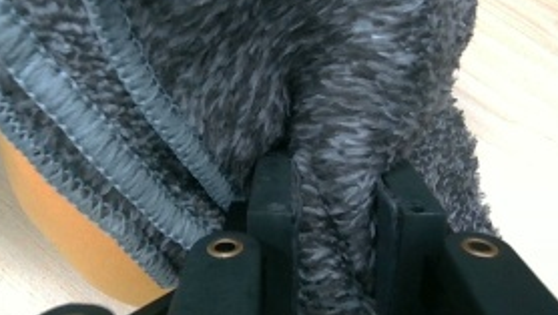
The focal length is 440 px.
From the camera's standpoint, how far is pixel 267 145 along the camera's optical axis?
0.102 meters

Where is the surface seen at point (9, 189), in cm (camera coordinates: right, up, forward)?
(-11.9, -1.4, 19.6)

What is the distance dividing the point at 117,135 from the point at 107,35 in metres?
0.020

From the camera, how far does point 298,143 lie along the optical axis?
96mm

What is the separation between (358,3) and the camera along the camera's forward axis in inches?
3.52

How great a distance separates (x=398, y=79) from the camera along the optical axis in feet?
0.297

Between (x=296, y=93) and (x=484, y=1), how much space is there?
0.200 metres

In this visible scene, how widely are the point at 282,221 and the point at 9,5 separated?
5.7cm

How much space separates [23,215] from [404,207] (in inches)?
6.90

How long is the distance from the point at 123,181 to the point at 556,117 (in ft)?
0.717

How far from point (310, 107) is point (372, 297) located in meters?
0.043

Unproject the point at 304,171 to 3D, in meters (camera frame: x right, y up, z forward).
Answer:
(0.006, -0.003, 0.095)

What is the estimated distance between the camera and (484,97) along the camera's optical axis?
221 millimetres

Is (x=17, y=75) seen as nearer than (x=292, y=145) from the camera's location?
Yes

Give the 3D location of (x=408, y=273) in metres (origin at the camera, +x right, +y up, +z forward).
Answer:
(0.024, -0.021, 0.080)

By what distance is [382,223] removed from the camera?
0.283 ft

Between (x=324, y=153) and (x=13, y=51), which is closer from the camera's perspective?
(x=13, y=51)

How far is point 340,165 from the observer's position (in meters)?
0.091

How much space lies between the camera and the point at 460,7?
10.5 cm

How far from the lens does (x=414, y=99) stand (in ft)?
0.305
